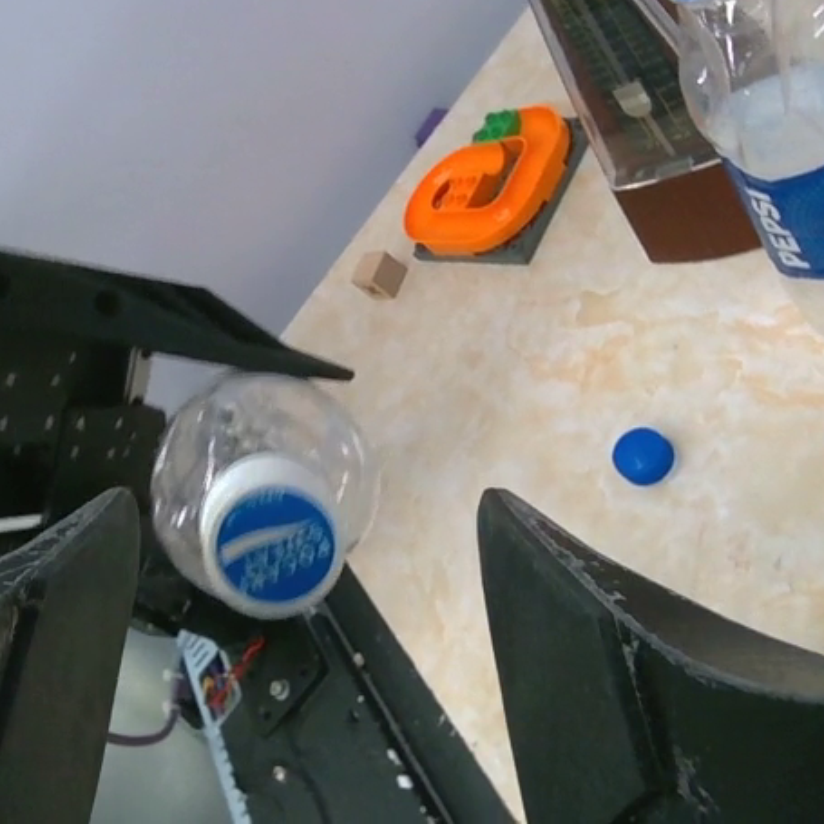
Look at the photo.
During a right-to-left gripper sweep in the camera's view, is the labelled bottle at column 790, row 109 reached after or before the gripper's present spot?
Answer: before
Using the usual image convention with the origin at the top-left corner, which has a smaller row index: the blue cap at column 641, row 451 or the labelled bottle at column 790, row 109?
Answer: the labelled bottle
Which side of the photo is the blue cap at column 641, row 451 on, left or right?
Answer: right
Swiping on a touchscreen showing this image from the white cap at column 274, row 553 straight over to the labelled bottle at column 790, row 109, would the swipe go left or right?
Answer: right
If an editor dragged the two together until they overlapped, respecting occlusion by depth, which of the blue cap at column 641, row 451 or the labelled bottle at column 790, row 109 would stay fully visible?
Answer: the labelled bottle
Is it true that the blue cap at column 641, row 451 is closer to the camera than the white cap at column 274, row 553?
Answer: no
